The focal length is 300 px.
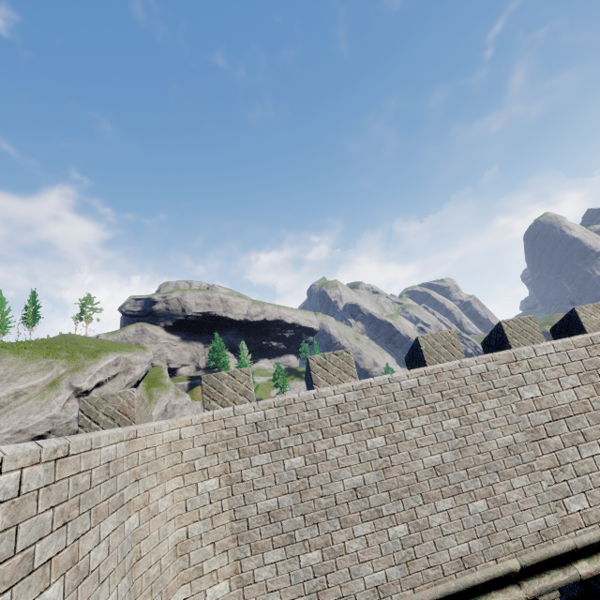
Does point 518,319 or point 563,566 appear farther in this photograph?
point 518,319

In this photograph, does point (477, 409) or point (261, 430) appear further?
point (477, 409)

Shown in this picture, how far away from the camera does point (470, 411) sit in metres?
4.35

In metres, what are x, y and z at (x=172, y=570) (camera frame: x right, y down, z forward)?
(-1.31, 2.78, 3.08)

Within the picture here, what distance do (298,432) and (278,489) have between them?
2.27 ft

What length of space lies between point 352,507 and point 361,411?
3.77ft

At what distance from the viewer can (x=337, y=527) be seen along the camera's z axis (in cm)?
367

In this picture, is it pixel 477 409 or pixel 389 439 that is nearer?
pixel 389 439

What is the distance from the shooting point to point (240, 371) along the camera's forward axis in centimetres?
834

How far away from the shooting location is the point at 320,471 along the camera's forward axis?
12.6 ft

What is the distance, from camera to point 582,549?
393 cm

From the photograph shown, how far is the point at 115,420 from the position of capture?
24.8ft

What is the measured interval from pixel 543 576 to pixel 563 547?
0.47m

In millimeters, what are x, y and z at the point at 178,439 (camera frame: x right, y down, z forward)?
(-1461, 1675, 3609)

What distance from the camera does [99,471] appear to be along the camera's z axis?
91.4 inches

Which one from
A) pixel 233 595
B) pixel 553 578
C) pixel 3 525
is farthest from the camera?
pixel 553 578

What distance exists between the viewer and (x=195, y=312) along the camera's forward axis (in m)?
78.1

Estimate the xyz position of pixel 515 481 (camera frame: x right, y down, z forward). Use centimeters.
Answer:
(295, 248, 411)

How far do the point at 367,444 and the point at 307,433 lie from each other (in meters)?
0.83

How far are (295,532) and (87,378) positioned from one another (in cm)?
4105

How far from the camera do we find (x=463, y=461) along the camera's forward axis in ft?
13.5

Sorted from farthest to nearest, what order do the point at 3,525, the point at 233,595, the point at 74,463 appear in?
the point at 233,595 > the point at 74,463 > the point at 3,525

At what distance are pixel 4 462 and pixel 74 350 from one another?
4895 centimetres
